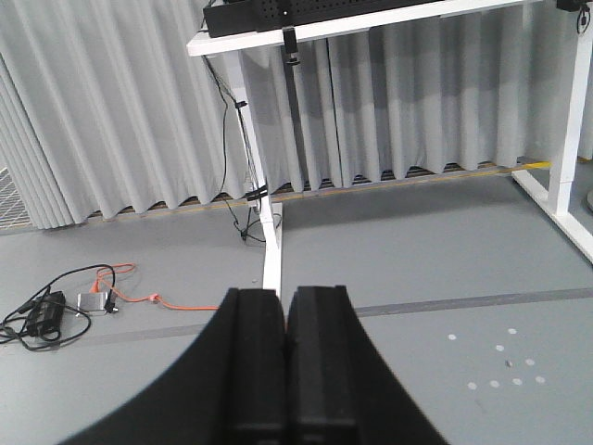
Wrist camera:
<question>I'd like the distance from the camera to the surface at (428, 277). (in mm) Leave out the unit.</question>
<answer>1498</answer>
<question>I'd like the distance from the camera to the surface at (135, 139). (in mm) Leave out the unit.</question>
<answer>2068</answer>
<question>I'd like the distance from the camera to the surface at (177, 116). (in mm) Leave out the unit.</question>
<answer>1945</answer>
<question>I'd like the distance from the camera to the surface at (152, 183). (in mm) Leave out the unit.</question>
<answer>2168</answer>
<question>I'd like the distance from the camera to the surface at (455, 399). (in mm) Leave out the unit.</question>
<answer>1100</answer>
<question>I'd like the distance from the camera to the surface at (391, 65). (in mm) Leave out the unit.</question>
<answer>1821</answer>
